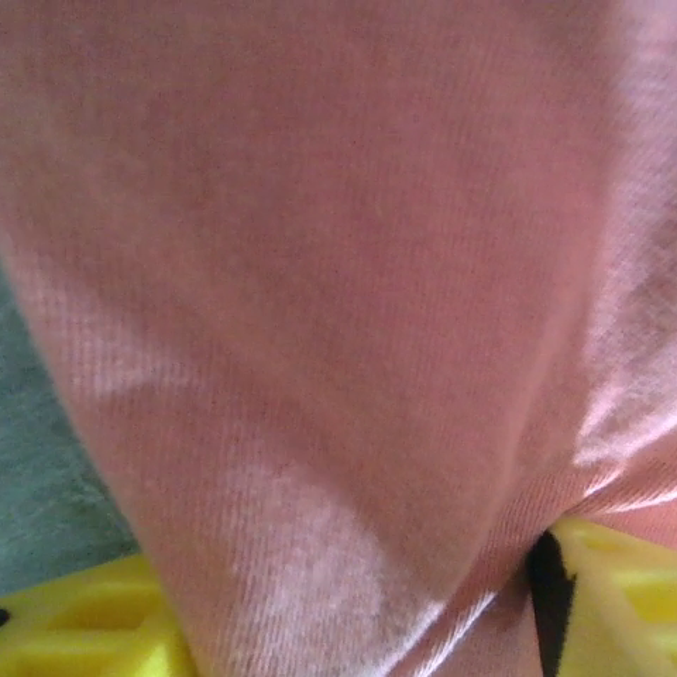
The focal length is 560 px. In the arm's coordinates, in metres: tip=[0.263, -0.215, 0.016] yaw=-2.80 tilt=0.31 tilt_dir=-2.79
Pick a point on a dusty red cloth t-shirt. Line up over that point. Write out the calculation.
Dusty red cloth t-shirt: pixel (392, 285)
Spot straight below the gripper: (397, 545)
Error right in the picture ≈ 0.001 m
Error up in the picture ≈ 0.046 m
Picture right, in the arm's axes = (cos(yaw), sin(yaw)) = (cos(-2.80), sin(-2.80)) = (-0.942, -0.335)
Picture up, in the arm's axes = (-sin(yaw), cos(yaw)) = (0.335, -0.942)
Move = error right × picture right + error up × picture up = 0.001 × (-0.942, -0.335) + 0.046 × (0.335, -0.942) = (0.014, -0.044) m
Target = tip + move = (0.263, -0.215) + (0.014, -0.044) = (0.277, -0.259) m
Distance to move = √(0.014² + (-0.044)²) = 0.046 m
Lined up to begin with (within 0.02 m)? 0.046 ≥ 0.02, so no
